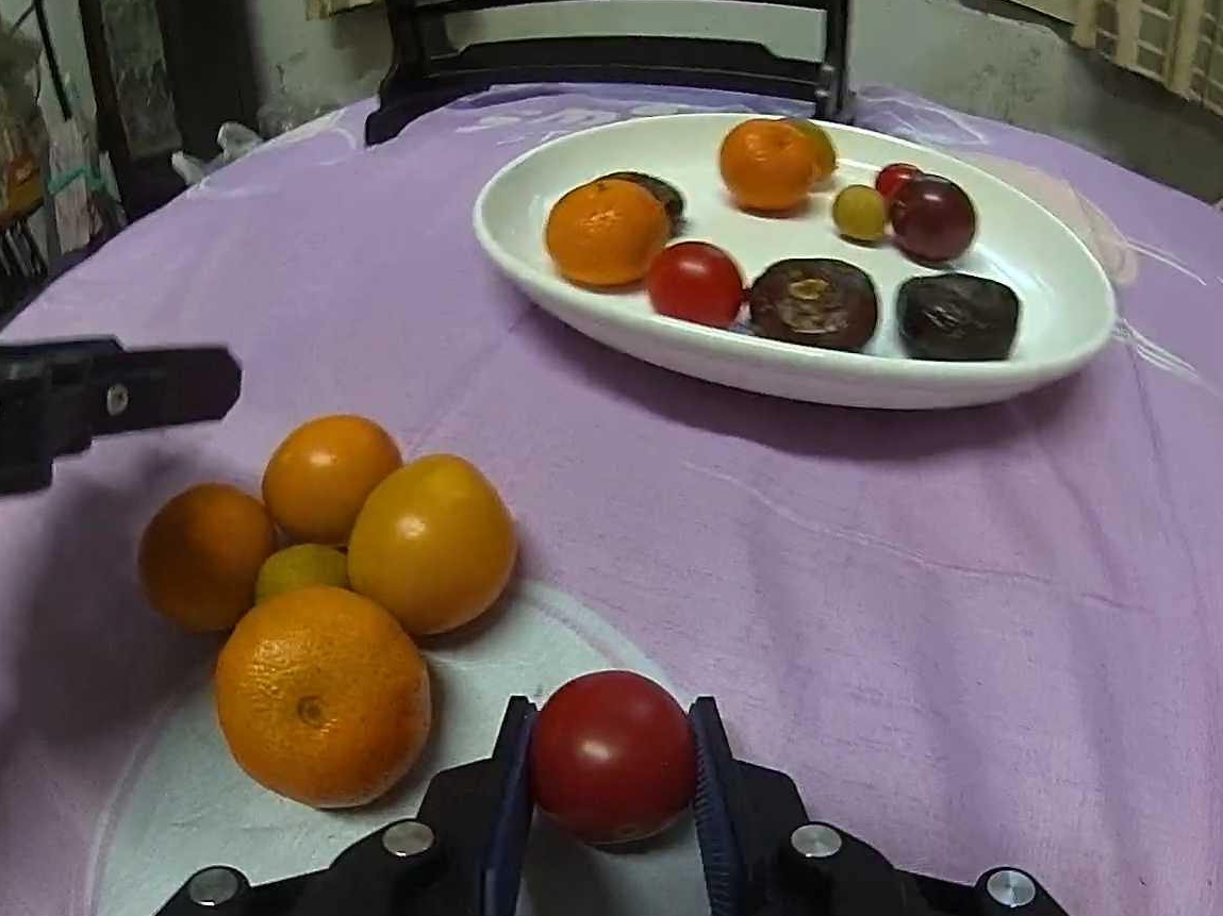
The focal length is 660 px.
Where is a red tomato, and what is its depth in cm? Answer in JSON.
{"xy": [611, 754], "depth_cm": 10.2}
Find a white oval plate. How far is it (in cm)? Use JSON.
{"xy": [824, 380], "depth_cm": 15.1}
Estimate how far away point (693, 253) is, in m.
0.183
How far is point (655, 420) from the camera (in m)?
0.186
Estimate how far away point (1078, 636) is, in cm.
13.4
